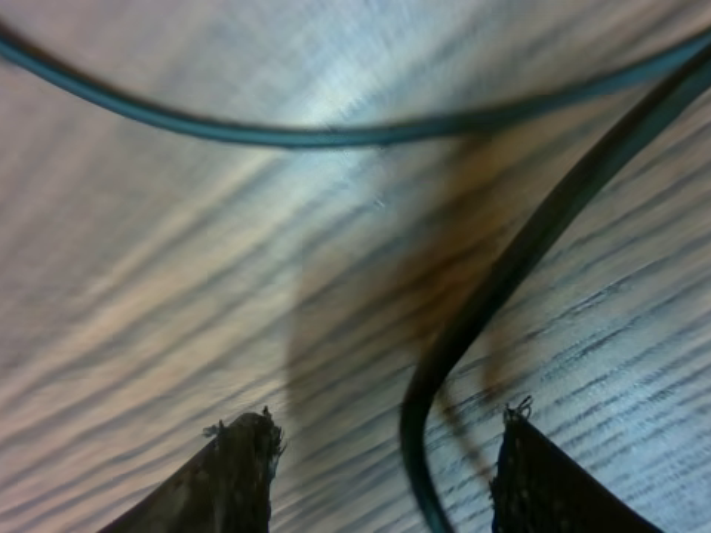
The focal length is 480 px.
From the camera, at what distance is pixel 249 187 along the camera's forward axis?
0.338ft

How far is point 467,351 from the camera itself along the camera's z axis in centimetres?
10.3

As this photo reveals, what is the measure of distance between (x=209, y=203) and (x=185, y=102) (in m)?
0.021

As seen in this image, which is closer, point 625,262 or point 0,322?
point 625,262

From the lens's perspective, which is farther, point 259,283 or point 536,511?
point 259,283

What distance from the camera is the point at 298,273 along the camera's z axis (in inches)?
4.17

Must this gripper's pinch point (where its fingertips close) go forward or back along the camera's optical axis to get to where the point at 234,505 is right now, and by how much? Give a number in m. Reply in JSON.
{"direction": "back", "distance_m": 0.023}

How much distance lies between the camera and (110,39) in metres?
0.100

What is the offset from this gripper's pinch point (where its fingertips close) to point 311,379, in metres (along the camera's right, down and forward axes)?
(-0.017, -0.008, 0.018)

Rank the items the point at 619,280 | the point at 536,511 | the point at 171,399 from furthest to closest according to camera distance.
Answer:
the point at 171,399 → the point at 619,280 → the point at 536,511

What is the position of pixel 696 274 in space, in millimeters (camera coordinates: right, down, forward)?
(68, 2, 90)

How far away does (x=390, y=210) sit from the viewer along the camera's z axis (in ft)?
0.323

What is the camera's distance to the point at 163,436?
0.411 feet

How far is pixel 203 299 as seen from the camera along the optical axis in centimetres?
11.2

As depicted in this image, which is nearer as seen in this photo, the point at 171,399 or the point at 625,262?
the point at 625,262

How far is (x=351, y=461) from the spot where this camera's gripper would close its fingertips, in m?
0.027

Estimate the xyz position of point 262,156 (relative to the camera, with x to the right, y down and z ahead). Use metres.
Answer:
(-0.019, -0.023, 0.101)

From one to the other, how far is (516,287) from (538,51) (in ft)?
0.150

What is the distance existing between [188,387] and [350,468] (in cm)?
4.4

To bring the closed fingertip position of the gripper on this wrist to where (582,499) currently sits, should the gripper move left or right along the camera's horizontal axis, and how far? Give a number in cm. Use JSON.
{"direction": "right", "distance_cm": 2.2}

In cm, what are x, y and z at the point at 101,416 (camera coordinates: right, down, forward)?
(-6.4, 3.8, 12.7)

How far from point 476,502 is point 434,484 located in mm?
11

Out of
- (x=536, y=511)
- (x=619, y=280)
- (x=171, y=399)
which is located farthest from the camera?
(x=171, y=399)

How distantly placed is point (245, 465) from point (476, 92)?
0.249ft

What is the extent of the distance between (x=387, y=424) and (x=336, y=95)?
0.240 ft

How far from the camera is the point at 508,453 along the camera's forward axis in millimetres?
88

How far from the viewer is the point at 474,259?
0.320 feet
